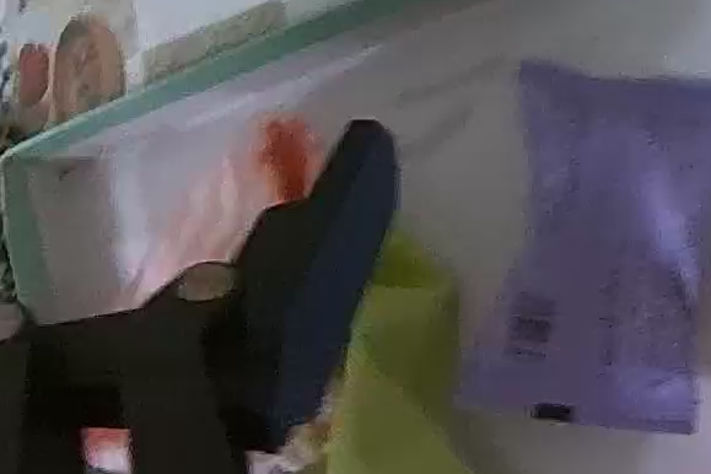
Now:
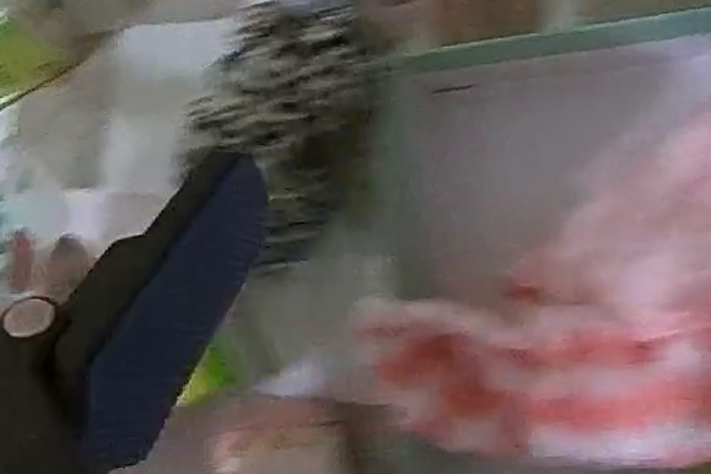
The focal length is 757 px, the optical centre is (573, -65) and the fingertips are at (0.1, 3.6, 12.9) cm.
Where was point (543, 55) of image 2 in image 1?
[102, 130]
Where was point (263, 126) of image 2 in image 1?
out of view
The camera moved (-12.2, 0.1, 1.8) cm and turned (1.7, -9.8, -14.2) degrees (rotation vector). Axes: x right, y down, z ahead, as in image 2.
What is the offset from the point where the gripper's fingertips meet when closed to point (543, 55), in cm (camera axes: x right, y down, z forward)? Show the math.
In image 1: (102, 130)
Lens distortion: too large to triangulate
Depth ≈ 21.6 cm
Right of the camera = (x − centre x) × depth ÷ focal length = (543 − 573) × 21.6 ÷ 757 = -0.9 cm
Down from the camera = (y − centre y) × depth ÷ focal length = (55 − (-65)) × 21.6 ÷ 757 = 3.4 cm
From the fingertips = (right, down, depth) − fingertips = (-0.9, 3.4, 21.6) − (0.1, 3.6, 12.9) = (-1.0, -0.2, 8.7) cm
Would the fingertips close on that exact spot? no
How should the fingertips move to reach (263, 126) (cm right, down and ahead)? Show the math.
In image 1: out of view, so can't triangulate
Depth ≈ 20.1 cm
Right of the camera ≈ -9.0 cm
Down from the camera ≈ 5.5 cm
From the fingertips = (right, down, depth) − fingertips = (-9.0, 5.5, 20.1) − (0.1, 3.6, 12.9) = (-9.1, 1.9, 7.2) cm
Would the fingertips close on that exact spot? no
